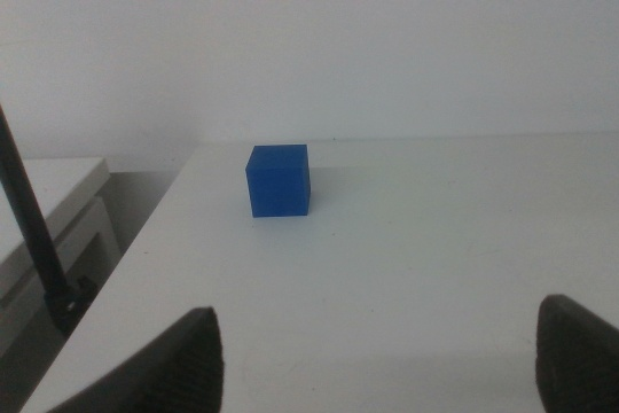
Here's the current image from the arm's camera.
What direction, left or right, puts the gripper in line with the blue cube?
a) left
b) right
a

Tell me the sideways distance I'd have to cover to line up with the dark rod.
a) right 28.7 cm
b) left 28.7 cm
b

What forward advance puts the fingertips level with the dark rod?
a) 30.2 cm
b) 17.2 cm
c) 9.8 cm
a

